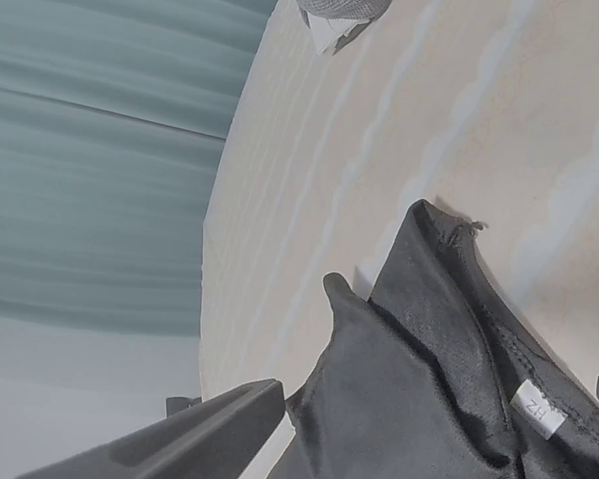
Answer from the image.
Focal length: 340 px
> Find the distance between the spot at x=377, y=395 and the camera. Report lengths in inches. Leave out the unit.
6.6
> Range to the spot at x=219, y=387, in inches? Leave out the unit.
29.2
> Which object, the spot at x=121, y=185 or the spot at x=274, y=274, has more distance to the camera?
spot at x=121, y=185
